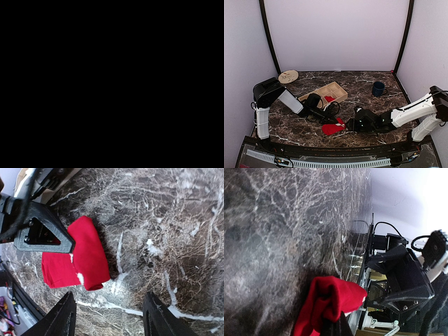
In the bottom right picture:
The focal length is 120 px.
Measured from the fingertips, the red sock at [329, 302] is 24 mm away.
